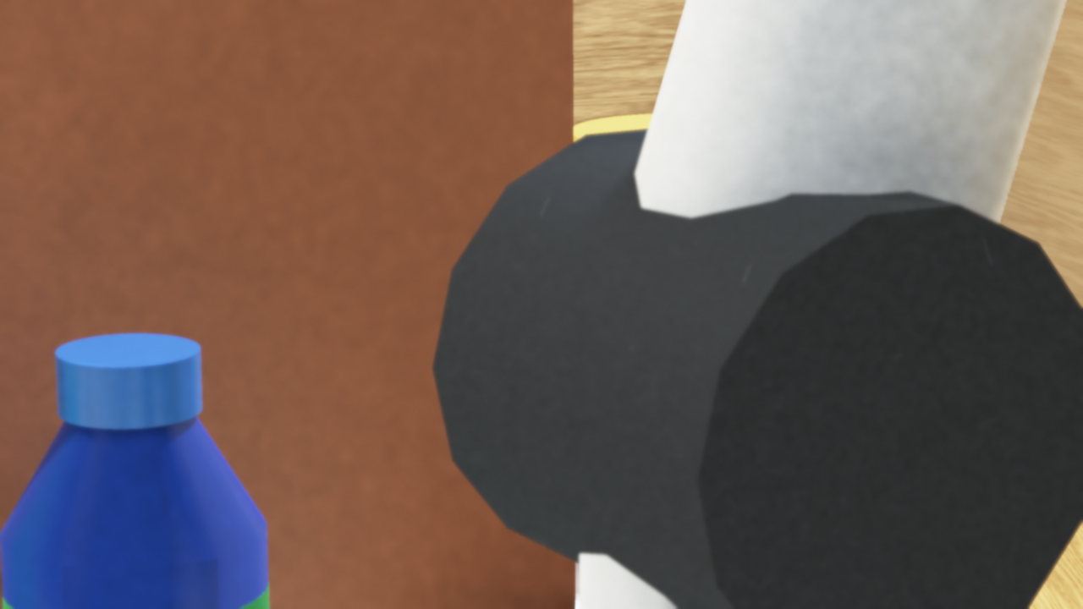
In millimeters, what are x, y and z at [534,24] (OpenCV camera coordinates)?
(-2, -68, 843)

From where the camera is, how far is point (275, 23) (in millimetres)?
791

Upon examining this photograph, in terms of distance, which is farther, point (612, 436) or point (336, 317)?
point (336, 317)

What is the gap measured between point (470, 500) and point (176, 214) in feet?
0.391

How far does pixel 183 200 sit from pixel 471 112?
86 millimetres

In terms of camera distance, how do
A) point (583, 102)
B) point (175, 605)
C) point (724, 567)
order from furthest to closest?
point (583, 102) → point (175, 605) → point (724, 567)

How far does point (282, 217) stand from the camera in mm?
801

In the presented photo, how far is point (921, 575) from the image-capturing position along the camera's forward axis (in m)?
0.596

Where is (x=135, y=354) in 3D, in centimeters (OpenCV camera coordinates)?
(-8.4, 1.0, 71.6)

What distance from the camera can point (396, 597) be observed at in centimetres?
84.3

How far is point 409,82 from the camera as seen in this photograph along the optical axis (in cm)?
82.0

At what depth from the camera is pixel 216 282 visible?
2.598 feet

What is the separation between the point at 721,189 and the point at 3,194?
210 millimetres

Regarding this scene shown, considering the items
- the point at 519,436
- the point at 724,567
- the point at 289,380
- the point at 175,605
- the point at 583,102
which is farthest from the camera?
the point at 583,102

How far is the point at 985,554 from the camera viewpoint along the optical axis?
60.2 cm

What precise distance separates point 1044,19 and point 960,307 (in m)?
0.057

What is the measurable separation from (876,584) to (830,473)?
23 mm

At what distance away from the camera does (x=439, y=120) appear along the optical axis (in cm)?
82.8

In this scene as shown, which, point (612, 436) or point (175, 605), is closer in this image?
point (612, 436)

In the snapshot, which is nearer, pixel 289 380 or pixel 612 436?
pixel 612 436

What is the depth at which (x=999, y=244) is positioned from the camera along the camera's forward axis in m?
0.591

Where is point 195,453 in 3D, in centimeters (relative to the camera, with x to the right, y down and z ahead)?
(-7.2, 3.1, 71.5)

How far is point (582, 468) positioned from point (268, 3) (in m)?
0.219
